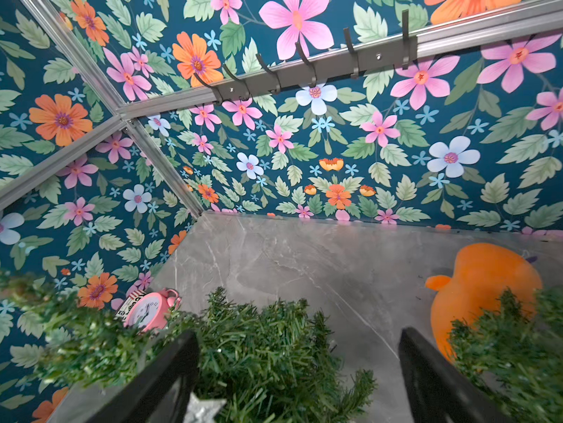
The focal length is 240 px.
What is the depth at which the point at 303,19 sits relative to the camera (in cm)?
38.1

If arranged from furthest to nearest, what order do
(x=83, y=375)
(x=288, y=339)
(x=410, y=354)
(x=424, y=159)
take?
(x=424, y=159) > (x=288, y=339) > (x=83, y=375) > (x=410, y=354)

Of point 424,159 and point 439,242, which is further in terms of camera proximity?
point 439,242

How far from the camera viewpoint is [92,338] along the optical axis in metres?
0.14

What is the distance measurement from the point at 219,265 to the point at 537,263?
0.75 meters

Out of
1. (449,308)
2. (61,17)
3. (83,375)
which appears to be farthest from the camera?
(61,17)

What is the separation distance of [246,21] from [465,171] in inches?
19.45

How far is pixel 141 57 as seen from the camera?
0.57 m

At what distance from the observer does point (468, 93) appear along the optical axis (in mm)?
366

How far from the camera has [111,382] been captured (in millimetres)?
143

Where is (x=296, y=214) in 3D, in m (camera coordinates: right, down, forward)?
(0.051, 0.007, 0.765)

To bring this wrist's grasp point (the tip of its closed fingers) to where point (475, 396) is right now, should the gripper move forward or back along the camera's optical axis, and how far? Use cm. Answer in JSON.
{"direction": "back", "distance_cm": 3.5}

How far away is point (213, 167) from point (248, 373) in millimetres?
660

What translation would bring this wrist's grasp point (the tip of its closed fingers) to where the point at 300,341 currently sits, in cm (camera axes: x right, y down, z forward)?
(1.3, 6.4, 12.7)

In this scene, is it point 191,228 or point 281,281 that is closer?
point 281,281

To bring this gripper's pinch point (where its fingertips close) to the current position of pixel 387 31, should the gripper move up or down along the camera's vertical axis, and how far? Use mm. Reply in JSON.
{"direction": "up", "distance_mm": 307}

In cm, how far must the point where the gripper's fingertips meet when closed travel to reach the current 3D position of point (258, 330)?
13.5

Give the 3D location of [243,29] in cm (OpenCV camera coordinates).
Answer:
(-6.9, -31.3, 43.2)

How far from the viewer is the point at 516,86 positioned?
333mm

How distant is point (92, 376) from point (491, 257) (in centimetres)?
53.4

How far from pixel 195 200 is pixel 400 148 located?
763 mm

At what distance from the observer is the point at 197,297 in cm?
68.4

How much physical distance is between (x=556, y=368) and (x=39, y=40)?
1004mm

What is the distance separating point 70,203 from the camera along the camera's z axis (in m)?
0.66

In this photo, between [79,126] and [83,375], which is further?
[79,126]

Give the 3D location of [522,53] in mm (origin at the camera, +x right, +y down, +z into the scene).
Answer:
(335, -205, 307)

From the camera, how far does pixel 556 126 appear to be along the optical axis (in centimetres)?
34.3
